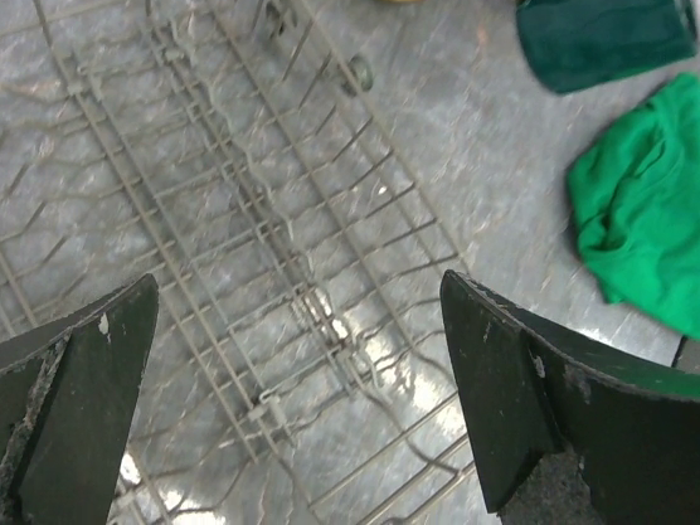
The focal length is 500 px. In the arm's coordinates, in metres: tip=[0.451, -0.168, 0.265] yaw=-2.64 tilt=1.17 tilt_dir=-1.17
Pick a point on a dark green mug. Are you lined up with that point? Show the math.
Dark green mug: at (606, 15)
Going straight down, the gripper lands at: (227, 335)
Error right in the picture ~ 0.194 m
Error up in the picture ~ 0.172 m
Picture right, in the arm's axes = (cos(yaw), sin(yaw)) = (cos(-2.64), sin(-2.64)) = (-0.877, -0.481)
Picture up, in the arm's axes = (-sin(yaw), cos(yaw)) = (0.481, -0.877)
Move = error right * picture right + error up * picture up = 0.194 * (-0.877, -0.481) + 0.172 * (0.481, -0.877) = (-0.087, -0.244) m
Goal = tip + move = (0.451, -0.168) + (-0.087, -0.244) = (0.364, -0.412) m
Length of the move = sqrt((-0.087)**2 + (-0.244)**2) = 0.259 m
Lined up (within 0.02 m)? 0.259 >= 0.02, so no
